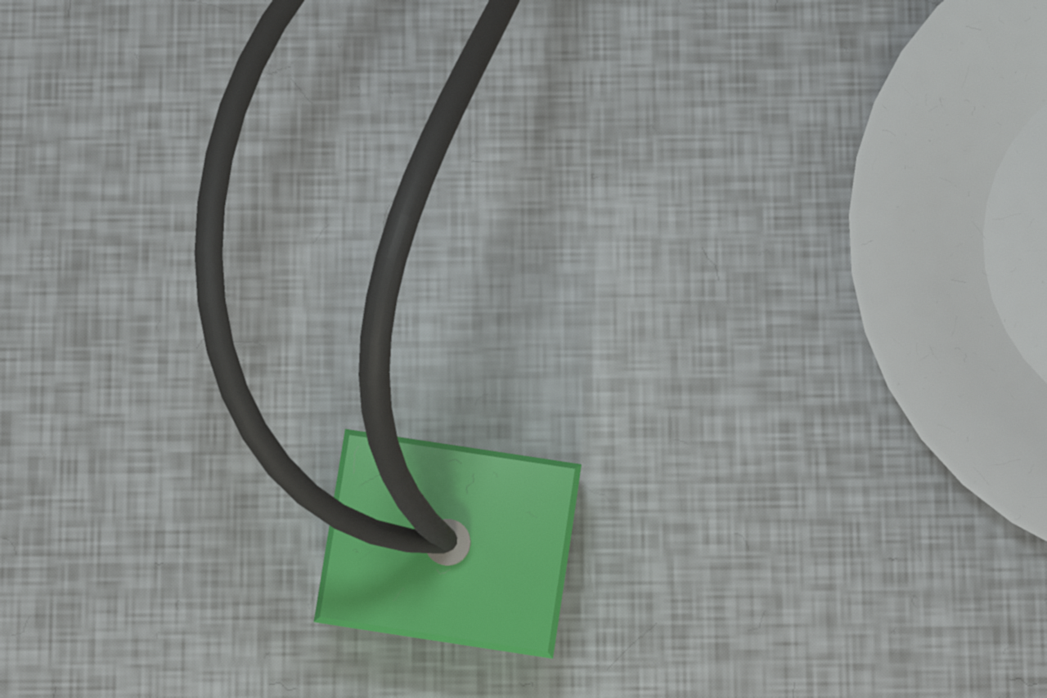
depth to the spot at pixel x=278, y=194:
0.737 metres
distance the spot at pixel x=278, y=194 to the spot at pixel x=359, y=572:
0.152 metres
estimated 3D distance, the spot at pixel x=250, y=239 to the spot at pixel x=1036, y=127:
0.283 metres
